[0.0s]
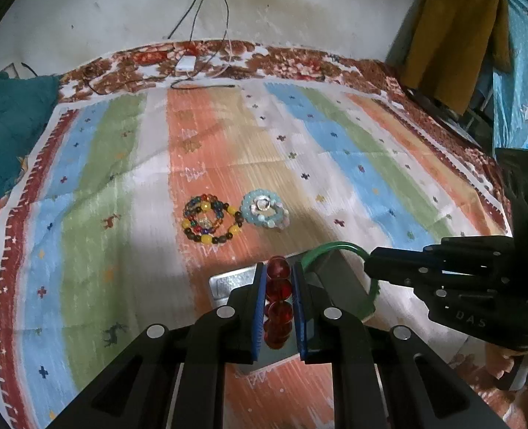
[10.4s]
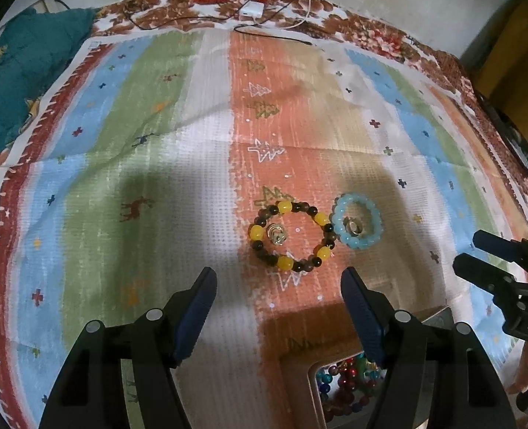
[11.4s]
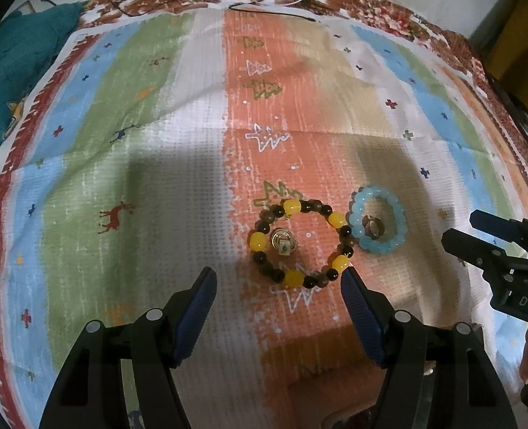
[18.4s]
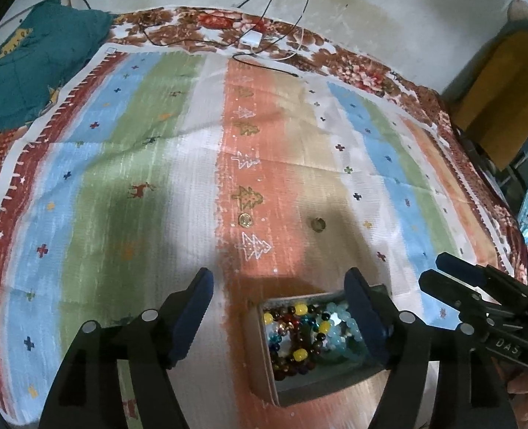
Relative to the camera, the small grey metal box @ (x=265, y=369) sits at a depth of 0.14 meters.
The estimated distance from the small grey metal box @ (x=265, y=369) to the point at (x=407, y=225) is 0.37 meters.
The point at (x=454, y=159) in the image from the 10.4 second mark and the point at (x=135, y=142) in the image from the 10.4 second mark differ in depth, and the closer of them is the point at (x=135, y=142) in the image from the 10.4 second mark.
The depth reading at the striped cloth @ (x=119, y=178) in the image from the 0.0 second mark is 0.31 meters.
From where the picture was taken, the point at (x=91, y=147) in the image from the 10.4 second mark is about 0.22 meters away.
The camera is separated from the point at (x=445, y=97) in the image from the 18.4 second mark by 0.94 meters.
